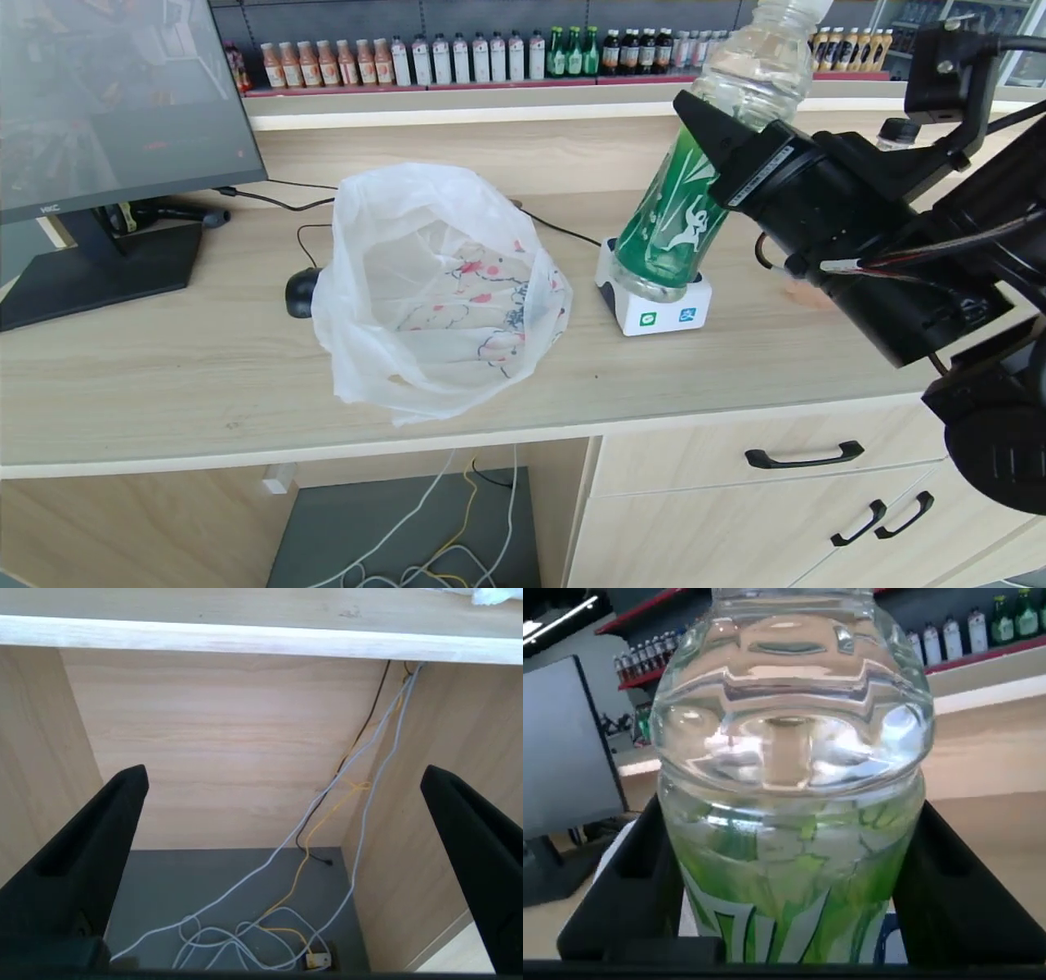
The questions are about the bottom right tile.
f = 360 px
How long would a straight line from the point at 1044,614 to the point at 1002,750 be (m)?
Close to 1.250 meters.
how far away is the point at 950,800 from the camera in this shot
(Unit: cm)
Roughly 52.8 centimeters.
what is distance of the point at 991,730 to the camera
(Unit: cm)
The camera is 47.3 centimeters from the point at 991,730.
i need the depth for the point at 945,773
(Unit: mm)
That's 522 millimeters.
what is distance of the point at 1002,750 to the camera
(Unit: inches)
About 18.9 inches.
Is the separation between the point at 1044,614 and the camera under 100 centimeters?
no
